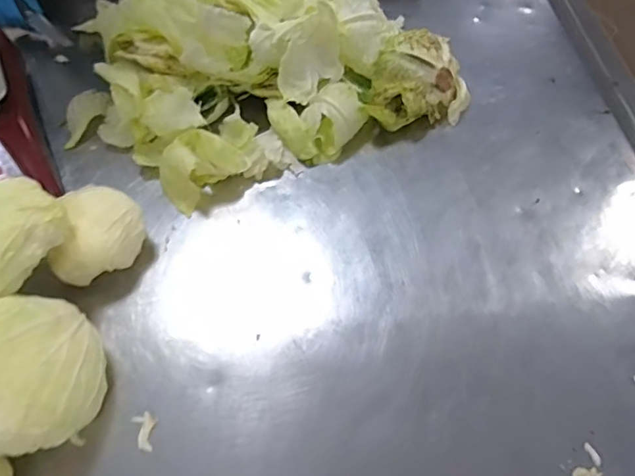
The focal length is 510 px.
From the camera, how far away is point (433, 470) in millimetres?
533

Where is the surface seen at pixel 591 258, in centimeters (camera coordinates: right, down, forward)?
(35.7, 2.7, 66.0)

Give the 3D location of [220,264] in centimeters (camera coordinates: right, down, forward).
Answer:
(-12.8, 3.5, 67.6)

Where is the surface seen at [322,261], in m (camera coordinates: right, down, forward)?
(0.006, 0.031, 0.674)

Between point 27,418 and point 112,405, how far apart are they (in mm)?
106

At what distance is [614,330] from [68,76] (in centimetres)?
94.5

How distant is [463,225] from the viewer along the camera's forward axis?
2.296ft

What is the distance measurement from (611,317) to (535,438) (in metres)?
0.184

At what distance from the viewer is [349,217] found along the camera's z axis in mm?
711

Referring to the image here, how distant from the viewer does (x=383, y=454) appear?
54.4 cm

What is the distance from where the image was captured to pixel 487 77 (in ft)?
2.803

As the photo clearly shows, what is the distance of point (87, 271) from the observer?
61.9 cm

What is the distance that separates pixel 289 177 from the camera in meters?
0.753

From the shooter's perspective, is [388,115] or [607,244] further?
[388,115]

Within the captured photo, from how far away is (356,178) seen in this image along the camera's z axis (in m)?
0.751

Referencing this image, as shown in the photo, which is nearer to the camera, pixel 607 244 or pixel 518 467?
pixel 518 467

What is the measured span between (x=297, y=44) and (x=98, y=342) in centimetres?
51.2

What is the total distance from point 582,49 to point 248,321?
759 mm

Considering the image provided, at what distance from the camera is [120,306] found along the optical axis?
64.4 centimetres

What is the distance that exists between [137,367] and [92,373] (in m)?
0.057

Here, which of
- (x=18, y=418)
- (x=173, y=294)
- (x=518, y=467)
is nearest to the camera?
(x=18, y=418)

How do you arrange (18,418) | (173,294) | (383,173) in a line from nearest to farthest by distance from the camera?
1. (18,418)
2. (173,294)
3. (383,173)
